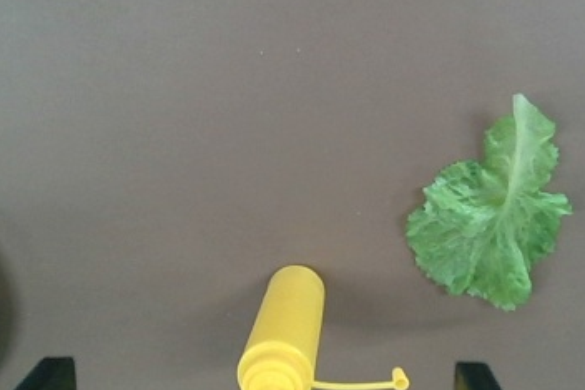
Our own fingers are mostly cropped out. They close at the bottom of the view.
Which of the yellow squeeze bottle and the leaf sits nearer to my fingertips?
The yellow squeeze bottle
